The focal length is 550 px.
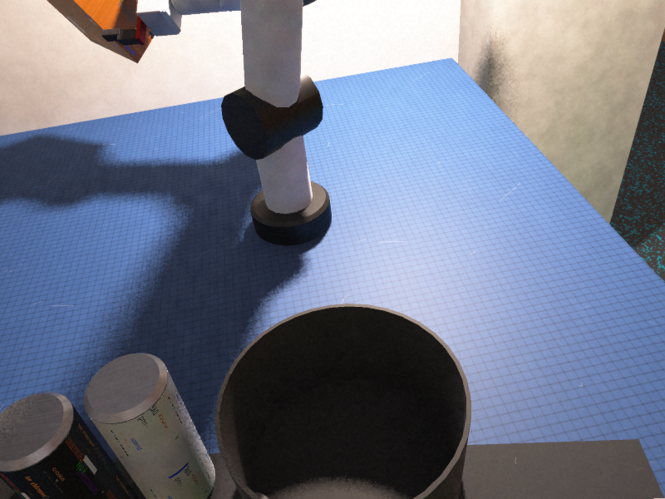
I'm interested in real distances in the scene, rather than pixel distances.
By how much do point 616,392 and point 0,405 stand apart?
0.55 metres

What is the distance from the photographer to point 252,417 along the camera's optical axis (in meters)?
0.43

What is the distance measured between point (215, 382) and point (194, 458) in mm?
118

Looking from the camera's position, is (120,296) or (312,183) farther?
(312,183)

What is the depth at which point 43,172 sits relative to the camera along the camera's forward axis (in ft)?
2.76

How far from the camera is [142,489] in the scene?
388 mm

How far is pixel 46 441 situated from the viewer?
318 mm

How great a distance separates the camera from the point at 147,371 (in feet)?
1.15

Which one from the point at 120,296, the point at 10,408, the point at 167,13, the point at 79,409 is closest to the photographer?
the point at 10,408

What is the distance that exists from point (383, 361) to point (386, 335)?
0.03 meters

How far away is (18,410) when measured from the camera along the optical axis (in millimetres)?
337

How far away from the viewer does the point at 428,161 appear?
2.464 ft

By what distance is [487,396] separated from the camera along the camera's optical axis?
46.4 centimetres

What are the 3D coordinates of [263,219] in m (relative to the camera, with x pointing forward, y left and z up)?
(0.631, 0.080, 0.035)

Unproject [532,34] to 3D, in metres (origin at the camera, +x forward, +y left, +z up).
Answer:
(1.227, -0.447, 0.481)

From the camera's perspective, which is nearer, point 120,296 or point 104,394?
point 104,394

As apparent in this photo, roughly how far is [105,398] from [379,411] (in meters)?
0.22
